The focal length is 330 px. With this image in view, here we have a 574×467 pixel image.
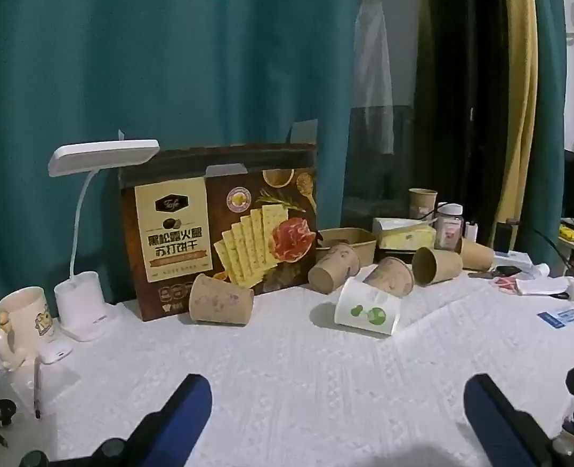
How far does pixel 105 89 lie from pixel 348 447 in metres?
0.628

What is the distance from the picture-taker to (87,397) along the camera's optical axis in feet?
1.023

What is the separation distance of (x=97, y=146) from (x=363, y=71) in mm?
1510

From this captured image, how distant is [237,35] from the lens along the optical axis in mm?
569

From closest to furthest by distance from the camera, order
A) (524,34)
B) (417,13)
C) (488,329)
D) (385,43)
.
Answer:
1. (488,329)
2. (524,34)
3. (417,13)
4. (385,43)

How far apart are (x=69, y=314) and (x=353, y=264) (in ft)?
1.671

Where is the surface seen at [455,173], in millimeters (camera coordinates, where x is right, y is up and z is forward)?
(685, 269, 1221)

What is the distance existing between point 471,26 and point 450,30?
0.350 ft

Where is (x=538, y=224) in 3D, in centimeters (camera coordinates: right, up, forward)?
(93.1, 7.2, 97.5)

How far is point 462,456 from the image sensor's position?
0.221 metres

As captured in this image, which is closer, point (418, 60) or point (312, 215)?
point (312, 215)

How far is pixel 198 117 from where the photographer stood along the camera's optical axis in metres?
0.573

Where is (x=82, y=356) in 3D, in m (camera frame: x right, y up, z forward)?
(-0.308, -0.161, 0.391)

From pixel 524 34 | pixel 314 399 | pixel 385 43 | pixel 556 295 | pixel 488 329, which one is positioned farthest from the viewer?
pixel 385 43

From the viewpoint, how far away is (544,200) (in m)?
0.939

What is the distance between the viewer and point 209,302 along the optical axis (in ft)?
1.513

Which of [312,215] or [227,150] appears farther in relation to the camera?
[312,215]

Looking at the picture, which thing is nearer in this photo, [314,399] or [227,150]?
[314,399]

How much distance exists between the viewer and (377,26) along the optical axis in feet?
4.578

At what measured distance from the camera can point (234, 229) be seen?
53.1cm

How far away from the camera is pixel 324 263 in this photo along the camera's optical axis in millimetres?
566

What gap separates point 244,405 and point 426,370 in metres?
0.225

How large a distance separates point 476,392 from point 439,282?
55.8cm
